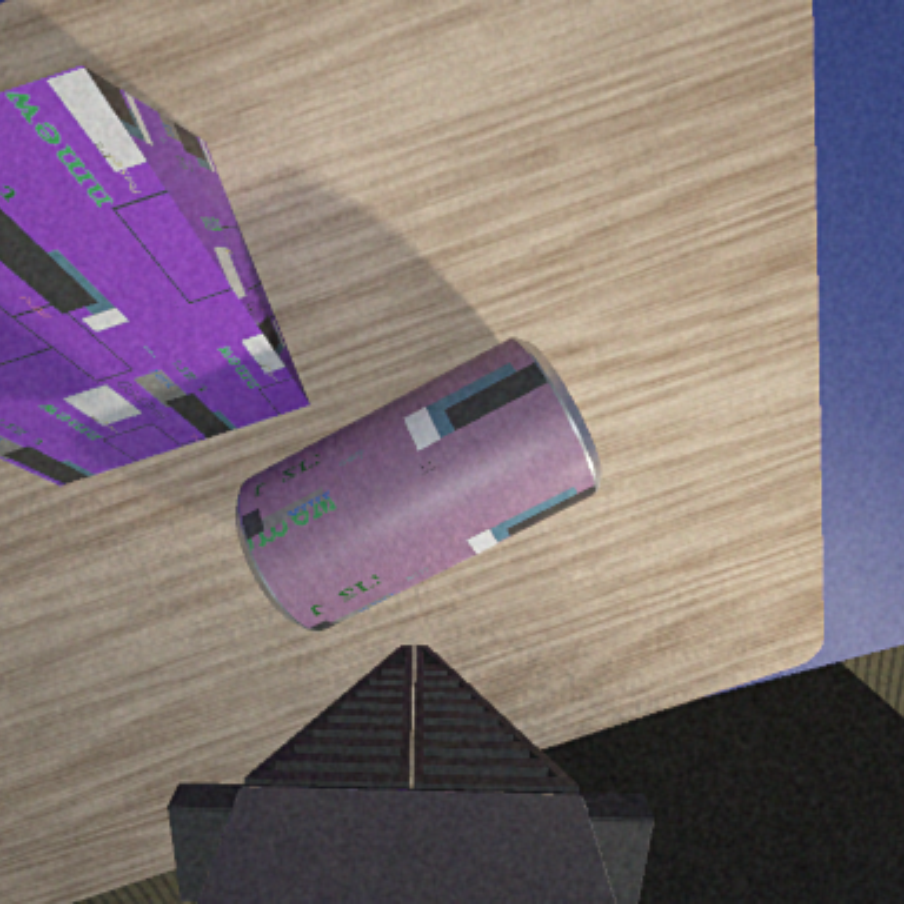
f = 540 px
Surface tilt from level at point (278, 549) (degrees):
29
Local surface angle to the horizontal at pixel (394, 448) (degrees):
52
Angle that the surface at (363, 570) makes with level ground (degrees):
7
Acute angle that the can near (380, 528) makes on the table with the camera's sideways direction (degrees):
26
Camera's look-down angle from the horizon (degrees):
66
